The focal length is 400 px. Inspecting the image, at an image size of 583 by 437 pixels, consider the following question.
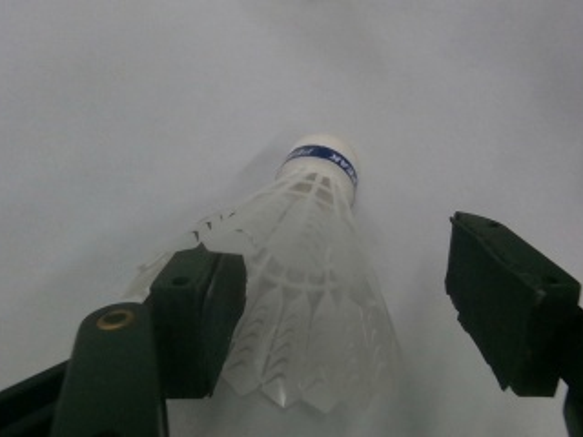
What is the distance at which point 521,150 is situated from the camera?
18.3 centimetres

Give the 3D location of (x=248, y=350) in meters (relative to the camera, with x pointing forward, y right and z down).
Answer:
(0.118, -0.013, 0.039)

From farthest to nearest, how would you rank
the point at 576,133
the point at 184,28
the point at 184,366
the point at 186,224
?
the point at 576,133
the point at 184,28
the point at 186,224
the point at 184,366

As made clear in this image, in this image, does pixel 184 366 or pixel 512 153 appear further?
pixel 512 153

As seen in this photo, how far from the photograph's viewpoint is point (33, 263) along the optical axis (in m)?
0.114

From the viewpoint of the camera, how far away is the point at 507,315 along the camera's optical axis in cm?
7.3

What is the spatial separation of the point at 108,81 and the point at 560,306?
151 mm

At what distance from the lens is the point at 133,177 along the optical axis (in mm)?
131

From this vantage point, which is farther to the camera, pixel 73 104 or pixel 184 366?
pixel 73 104

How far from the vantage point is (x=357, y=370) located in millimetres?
123

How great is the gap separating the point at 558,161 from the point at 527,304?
0.155 m

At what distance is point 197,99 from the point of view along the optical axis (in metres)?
0.150

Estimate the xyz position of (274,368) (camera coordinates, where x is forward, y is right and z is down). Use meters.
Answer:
(0.118, -0.005, 0.045)

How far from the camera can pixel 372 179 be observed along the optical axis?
0.508 ft

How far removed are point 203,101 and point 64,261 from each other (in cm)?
7.3

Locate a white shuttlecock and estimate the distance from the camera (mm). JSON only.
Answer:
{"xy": [310, 264], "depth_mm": 129}

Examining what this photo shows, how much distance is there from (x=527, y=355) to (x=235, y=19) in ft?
0.541

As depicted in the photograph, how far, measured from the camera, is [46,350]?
106mm
